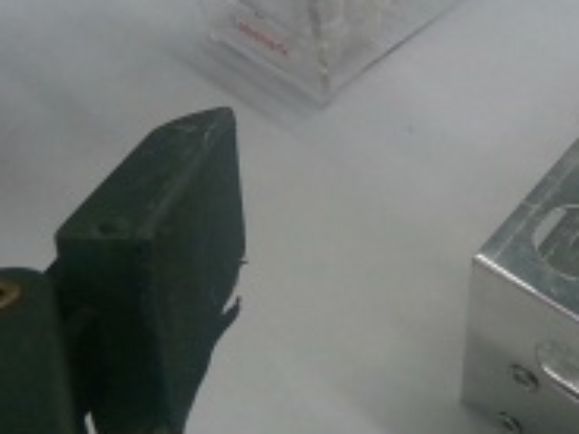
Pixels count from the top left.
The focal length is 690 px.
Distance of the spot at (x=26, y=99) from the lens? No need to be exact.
It's roughly 31 cm from the lens.
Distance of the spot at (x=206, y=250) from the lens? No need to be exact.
It's roughly 9 cm from the lens.
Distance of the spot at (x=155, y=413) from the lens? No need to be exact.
It's roughly 8 cm from the lens.
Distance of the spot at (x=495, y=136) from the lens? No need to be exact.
It's roughly 26 cm from the lens.
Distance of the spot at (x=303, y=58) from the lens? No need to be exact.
It's roughly 27 cm from the lens.
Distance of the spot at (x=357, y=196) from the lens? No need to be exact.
It's roughly 25 cm from the lens.
